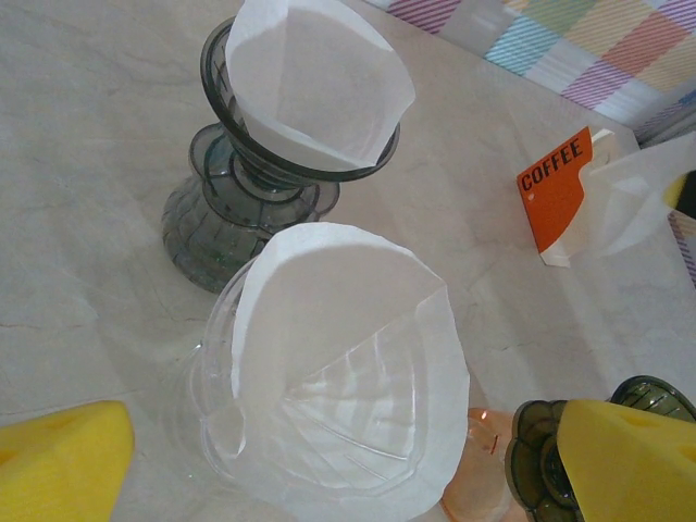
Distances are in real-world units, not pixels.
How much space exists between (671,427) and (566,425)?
0.020 metres

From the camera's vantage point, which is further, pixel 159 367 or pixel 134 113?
pixel 134 113

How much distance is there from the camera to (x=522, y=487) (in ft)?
0.895

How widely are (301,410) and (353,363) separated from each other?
1.38 inches

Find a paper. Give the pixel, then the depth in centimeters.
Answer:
(348, 326), 20.4 centimeters

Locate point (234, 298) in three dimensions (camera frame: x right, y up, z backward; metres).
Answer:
(-0.037, -0.013, -0.149)

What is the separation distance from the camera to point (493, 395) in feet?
1.344

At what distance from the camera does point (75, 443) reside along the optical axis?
75mm

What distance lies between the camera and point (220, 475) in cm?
28.1

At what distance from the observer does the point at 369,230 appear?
42.2cm

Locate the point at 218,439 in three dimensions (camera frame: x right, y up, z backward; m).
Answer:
(-0.035, -0.051, -0.122)

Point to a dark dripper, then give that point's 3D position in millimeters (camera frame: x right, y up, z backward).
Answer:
[234, 185], at (-65, 47, -258)

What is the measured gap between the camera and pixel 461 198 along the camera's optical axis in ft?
1.657

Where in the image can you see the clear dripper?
[218,413]

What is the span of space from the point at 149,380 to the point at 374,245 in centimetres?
19.8

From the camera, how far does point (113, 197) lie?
32.2cm

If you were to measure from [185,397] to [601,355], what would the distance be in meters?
0.471

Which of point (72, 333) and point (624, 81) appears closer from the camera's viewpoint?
point (72, 333)

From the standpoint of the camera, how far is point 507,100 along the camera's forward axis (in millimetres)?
644

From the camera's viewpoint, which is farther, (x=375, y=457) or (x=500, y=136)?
(x=500, y=136)
